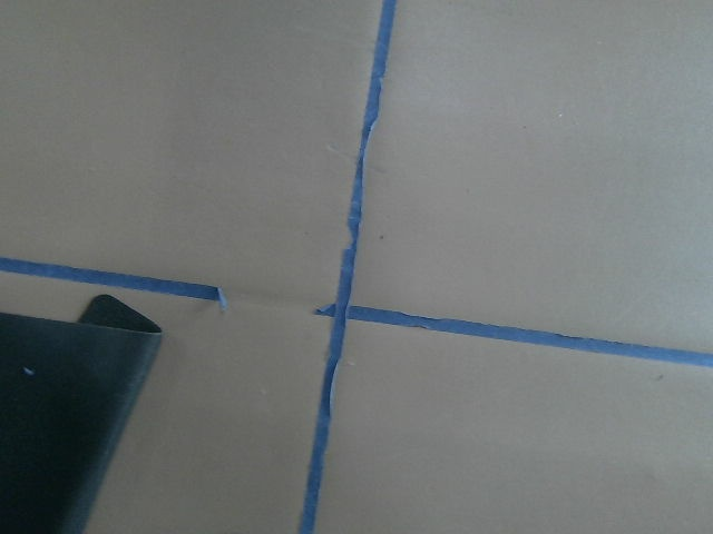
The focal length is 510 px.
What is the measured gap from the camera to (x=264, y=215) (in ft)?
1.231

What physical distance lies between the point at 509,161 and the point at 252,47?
0.210 m

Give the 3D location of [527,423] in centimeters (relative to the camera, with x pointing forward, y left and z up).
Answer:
(37.7, -12.4, -11.6)

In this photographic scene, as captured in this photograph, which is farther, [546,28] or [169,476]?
[546,28]

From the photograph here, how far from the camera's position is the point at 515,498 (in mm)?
374

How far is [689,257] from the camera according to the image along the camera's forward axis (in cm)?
39.2

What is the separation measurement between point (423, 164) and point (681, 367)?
9.72 inches

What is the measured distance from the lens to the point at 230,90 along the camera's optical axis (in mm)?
380

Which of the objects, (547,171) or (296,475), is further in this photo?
(547,171)

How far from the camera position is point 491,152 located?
388mm

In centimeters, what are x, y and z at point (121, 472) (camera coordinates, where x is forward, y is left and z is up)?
(35.9, 16.5, -14.5)

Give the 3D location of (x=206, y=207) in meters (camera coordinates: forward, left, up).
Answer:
(0.373, 0.110, 0.042)

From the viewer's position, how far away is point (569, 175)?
0.390 meters

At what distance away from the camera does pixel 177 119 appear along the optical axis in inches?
14.82

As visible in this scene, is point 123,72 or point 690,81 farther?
point 690,81

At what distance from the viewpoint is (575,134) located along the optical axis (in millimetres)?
392

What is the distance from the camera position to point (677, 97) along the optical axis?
399 mm

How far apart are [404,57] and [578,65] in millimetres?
135

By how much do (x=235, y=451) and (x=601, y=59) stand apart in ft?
1.317

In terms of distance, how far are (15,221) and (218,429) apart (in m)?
0.207

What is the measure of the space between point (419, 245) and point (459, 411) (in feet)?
0.408
